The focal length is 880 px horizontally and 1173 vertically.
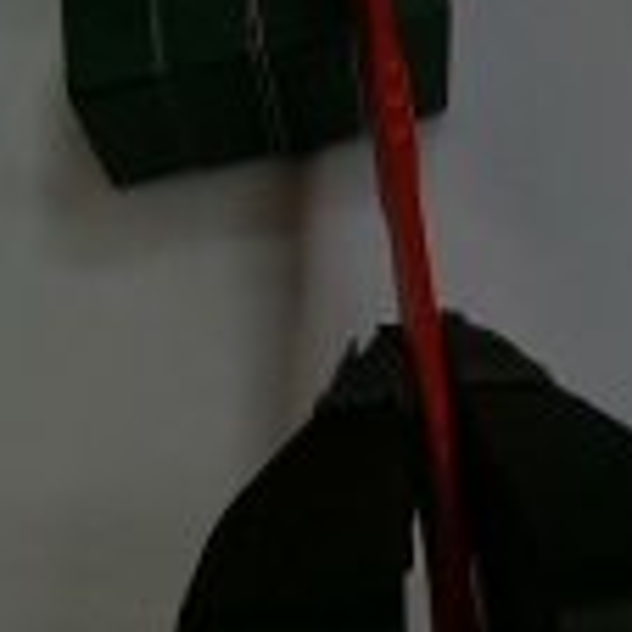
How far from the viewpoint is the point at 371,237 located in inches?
8.77

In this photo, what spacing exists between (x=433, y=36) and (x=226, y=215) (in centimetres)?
6.5

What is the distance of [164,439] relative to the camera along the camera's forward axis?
216 mm

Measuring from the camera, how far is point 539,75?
23.0 centimetres

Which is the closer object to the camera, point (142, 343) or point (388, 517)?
point (388, 517)

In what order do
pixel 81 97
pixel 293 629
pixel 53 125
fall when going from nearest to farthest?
pixel 293 629, pixel 81 97, pixel 53 125

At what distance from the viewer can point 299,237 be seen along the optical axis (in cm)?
22.5

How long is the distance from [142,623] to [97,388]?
44mm

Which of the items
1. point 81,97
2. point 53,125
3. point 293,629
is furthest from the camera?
point 53,125

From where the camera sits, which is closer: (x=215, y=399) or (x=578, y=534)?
(x=578, y=534)

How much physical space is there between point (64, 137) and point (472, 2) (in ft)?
0.38

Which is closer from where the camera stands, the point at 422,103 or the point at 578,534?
the point at 578,534

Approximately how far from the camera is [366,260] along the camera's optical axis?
0.22 m

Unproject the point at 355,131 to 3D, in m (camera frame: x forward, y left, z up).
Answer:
(0.228, -0.010, 0.036)

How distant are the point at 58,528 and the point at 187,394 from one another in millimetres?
37

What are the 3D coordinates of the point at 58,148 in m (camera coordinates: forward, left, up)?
(0.239, 0.068, 0.034)

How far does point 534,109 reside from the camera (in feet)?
0.75

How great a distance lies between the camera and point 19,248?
0.23 metres

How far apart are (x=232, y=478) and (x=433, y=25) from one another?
3.62 inches

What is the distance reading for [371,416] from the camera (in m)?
0.10

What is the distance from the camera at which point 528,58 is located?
23.1 cm

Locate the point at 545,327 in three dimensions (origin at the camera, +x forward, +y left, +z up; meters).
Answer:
(0.212, -0.057, -0.002)

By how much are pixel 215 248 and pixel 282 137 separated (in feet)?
0.09
